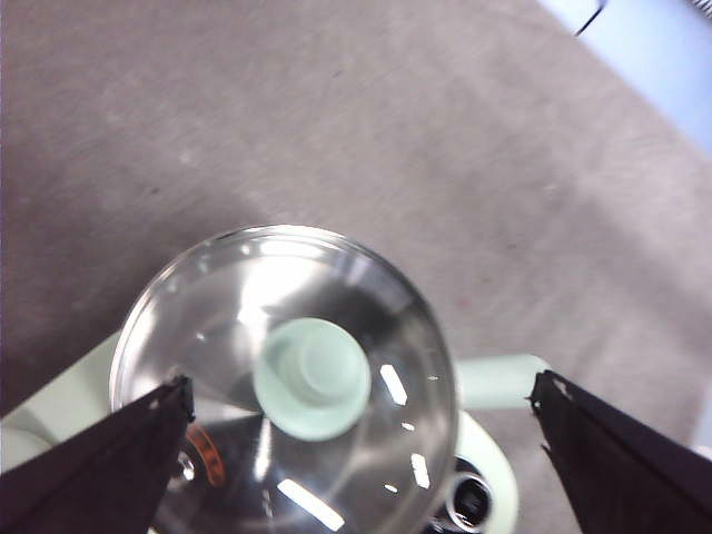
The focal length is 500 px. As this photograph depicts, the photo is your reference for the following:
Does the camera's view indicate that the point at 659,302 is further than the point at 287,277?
Yes

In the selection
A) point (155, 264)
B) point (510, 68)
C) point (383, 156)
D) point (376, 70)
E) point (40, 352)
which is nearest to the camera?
point (40, 352)

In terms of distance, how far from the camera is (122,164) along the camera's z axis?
15.49 inches

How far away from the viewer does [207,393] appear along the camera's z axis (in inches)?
8.52

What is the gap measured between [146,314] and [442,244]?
1.010 feet

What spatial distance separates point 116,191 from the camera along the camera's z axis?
38.3 centimetres

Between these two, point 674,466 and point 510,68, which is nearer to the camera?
point 674,466

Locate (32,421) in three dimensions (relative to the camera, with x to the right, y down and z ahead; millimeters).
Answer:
(-168, 78, 257)

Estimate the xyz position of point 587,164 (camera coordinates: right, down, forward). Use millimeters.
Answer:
(261, -121, 592)

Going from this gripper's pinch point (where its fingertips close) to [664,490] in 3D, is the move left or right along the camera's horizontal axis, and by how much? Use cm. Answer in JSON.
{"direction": "right", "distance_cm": 4.4}

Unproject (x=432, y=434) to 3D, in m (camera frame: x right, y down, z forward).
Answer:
(0.032, 0.080, 0.243)

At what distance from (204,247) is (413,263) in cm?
24.9

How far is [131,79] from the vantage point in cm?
42.6

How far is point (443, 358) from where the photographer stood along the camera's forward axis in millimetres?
255

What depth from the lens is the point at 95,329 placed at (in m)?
0.341

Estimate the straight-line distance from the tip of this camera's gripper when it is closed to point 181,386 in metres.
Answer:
0.044

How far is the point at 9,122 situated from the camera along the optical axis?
376 millimetres

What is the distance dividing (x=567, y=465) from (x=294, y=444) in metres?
0.141

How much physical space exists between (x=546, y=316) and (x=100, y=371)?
37.7 cm

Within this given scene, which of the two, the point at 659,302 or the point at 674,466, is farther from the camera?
the point at 659,302

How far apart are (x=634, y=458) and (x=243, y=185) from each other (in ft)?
1.257

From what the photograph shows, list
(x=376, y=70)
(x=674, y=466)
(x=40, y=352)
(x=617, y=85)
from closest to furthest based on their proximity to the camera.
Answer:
1. (x=674, y=466)
2. (x=40, y=352)
3. (x=376, y=70)
4. (x=617, y=85)

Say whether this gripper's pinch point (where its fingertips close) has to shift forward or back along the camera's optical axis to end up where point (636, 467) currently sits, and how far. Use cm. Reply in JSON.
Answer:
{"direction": "back", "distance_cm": 4.1}

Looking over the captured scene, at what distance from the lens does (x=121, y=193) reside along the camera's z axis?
38.4 centimetres

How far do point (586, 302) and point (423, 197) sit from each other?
0.640 ft

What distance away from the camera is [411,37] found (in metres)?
0.575

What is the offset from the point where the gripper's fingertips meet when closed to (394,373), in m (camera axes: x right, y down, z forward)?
(0.014, 0.023, 0.129)
